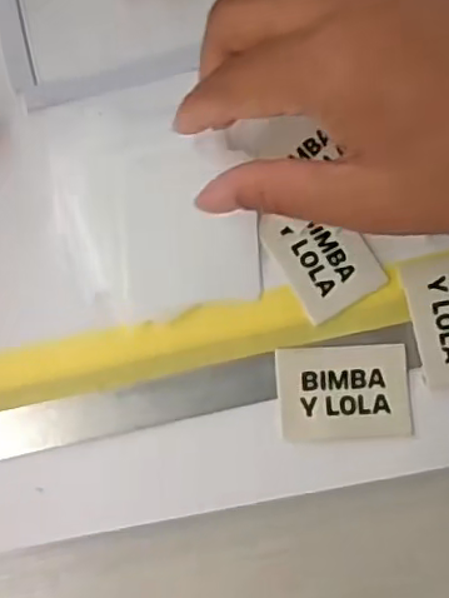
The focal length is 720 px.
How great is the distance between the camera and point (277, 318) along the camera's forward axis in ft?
0.92

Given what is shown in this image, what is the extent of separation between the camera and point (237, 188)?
0.25 m

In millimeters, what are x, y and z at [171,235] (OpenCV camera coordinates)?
(-21, -25, 285)

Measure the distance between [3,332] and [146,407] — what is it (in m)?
0.07

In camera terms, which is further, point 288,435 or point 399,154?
point 288,435

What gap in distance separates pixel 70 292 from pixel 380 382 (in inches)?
4.92

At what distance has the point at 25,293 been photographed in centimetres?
28.4

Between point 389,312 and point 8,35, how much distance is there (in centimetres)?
19.9

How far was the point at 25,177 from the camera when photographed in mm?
291

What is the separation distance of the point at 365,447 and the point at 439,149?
12.1 cm

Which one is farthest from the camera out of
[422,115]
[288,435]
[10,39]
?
[10,39]

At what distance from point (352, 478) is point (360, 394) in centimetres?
3.1

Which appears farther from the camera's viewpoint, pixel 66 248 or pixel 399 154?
pixel 66 248

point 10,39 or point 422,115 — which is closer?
point 422,115

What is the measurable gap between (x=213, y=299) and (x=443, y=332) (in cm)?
8.8

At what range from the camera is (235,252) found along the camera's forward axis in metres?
0.28

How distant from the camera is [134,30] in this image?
1.011 feet

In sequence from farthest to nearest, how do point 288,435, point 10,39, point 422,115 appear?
point 10,39 → point 288,435 → point 422,115

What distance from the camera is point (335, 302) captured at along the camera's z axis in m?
0.28

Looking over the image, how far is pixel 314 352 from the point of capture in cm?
27.9

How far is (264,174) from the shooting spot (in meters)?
0.24

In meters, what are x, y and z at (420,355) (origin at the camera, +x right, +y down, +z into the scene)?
(0.073, 0.021, 0.278)

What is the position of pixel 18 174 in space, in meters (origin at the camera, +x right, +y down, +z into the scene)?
(-0.085, -0.051, 0.290)
